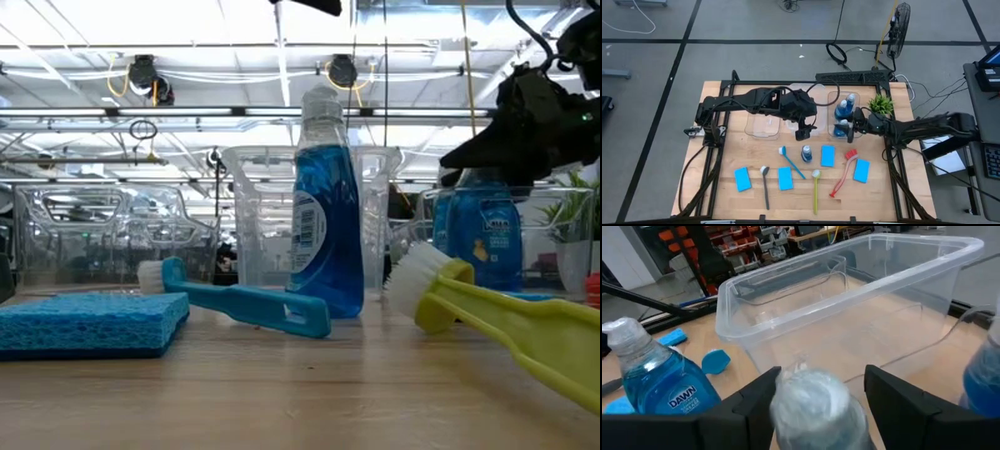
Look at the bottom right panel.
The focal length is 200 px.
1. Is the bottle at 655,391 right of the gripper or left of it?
left
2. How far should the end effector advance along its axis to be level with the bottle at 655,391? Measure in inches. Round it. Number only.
3
